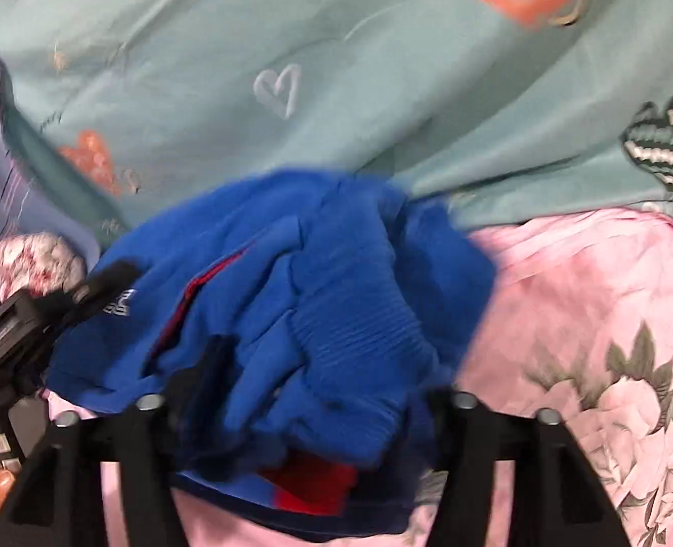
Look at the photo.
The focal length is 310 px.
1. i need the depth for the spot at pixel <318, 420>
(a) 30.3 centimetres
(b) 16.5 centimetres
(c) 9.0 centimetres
c
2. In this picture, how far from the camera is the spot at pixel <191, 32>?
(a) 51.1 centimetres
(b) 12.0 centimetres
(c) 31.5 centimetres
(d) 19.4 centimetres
d
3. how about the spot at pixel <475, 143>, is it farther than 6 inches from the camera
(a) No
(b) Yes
b
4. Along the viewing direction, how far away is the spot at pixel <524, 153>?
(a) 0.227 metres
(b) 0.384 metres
a
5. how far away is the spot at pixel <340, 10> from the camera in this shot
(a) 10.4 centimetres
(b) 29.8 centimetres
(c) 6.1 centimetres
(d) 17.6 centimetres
d
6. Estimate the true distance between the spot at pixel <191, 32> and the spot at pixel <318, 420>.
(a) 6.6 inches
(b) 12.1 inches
b
